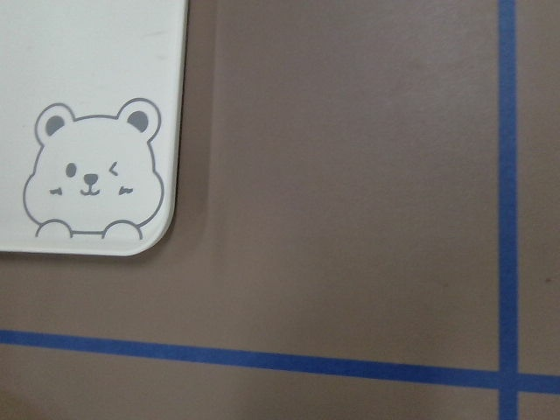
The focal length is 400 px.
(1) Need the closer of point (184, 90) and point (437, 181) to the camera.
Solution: Point (437, 181)
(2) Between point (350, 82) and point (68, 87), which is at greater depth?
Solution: Point (68, 87)
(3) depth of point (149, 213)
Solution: About 0.283m
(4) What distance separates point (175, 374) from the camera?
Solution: About 0.270m
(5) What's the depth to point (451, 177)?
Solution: About 0.245m
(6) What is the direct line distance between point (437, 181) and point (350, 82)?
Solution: About 0.085m
